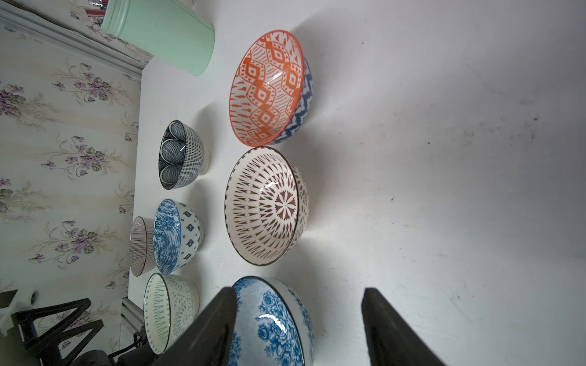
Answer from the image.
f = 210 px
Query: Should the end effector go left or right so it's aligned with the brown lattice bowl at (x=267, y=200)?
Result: That's left.
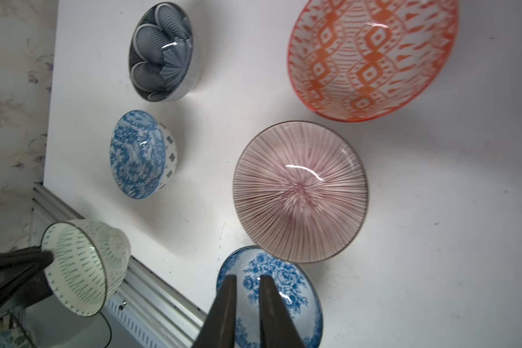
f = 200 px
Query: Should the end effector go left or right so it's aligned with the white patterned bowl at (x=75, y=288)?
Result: That's left.
